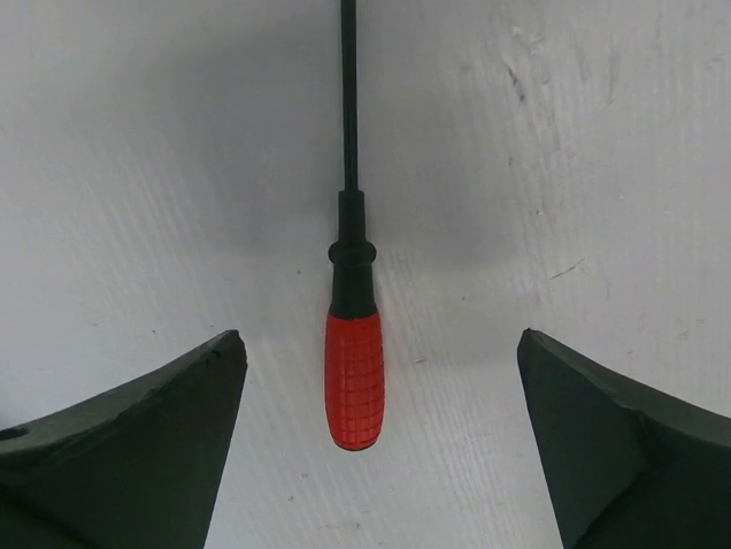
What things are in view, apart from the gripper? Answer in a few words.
A screwdriver on a white surface
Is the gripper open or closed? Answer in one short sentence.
The gripper is open.
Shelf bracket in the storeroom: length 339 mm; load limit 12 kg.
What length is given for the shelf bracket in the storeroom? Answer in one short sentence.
The shelf bracket's length is given as 339 mm.
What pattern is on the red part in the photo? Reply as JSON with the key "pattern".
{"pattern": "grid of grooves"}
Looking at this photo, what's the depth of the screwdriver at (354,379), in meters?
0.182 m or so.
What distance is the spot at (213,245) from the camera at, in meters?
Depth: 0.184 m.
camera distance: the spot at (569,524) less than the spot at (326,366)?
yes
